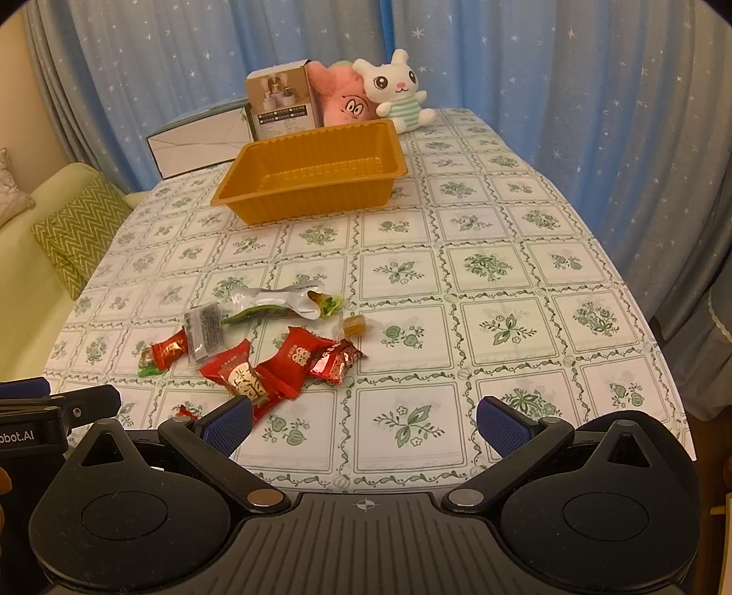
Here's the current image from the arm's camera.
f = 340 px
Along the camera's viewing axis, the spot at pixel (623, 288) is 12.4 in out.
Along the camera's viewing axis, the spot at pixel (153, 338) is 14.1 in out.
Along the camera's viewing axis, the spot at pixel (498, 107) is 31.9 in out.
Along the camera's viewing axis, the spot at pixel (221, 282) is 16.2 in out.
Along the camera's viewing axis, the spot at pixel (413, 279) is 14.5 in out.
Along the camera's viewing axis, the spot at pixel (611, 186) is 34.2 in out.
